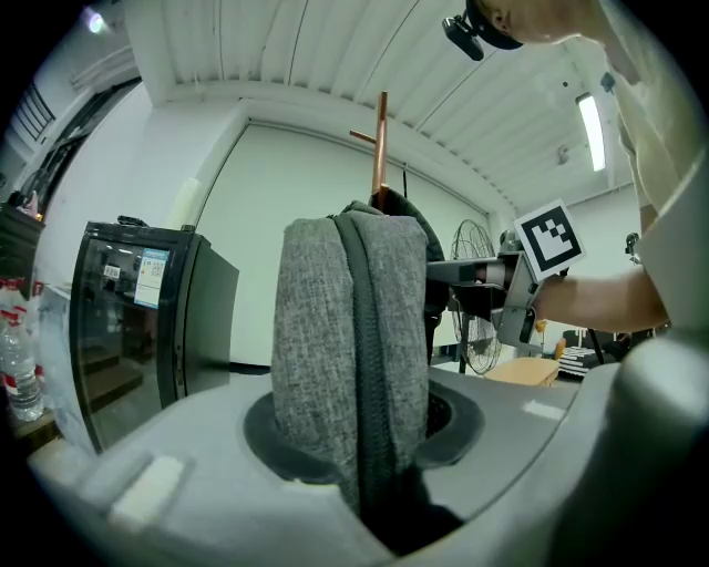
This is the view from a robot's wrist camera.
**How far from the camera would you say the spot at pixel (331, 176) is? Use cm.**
134.1

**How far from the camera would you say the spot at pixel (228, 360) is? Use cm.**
49.8

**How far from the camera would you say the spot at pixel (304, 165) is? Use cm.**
126.3

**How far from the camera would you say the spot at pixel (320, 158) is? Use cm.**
133.1

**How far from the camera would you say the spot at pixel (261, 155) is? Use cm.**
113.2

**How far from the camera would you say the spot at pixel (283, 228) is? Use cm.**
113.4

